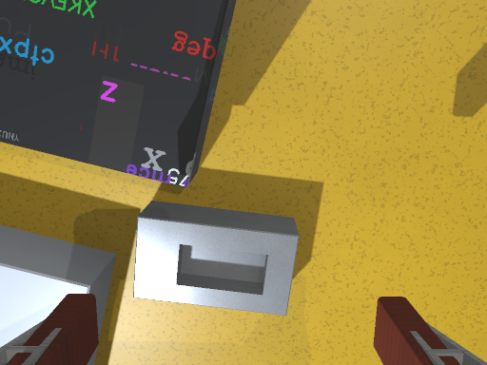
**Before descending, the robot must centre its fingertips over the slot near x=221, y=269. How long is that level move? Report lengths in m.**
0.014

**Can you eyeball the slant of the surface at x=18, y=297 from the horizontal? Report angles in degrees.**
0

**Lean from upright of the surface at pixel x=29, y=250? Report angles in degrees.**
0

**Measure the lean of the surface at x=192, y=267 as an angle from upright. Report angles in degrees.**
90

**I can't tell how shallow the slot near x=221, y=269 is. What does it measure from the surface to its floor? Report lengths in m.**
0.011

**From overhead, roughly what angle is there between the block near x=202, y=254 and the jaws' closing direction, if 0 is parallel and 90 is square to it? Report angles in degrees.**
6

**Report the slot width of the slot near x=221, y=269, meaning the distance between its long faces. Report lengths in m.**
0.019

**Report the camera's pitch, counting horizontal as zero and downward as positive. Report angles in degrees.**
76

